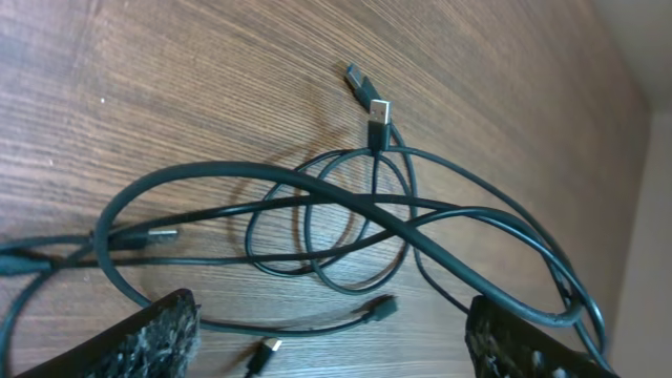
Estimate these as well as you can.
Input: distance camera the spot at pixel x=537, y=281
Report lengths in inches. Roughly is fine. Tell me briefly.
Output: The depth of the spot at pixel x=537, y=281 is 17 inches.
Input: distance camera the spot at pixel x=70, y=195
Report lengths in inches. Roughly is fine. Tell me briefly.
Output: The depth of the spot at pixel x=70, y=195 is 6 inches.
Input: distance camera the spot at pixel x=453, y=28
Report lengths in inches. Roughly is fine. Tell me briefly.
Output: The depth of the spot at pixel x=453, y=28 is 11 inches.
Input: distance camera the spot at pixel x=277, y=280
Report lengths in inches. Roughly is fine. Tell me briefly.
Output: The depth of the spot at pixel x=277, y=280 is 8 inches.
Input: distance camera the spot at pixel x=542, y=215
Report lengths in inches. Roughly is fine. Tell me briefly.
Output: The depth of the spot at pixel x=542, y=215 is 17 inches.
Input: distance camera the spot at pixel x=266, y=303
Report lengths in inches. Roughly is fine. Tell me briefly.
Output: The depth of the spot at pixel x=266, y=303 is 8 inches.
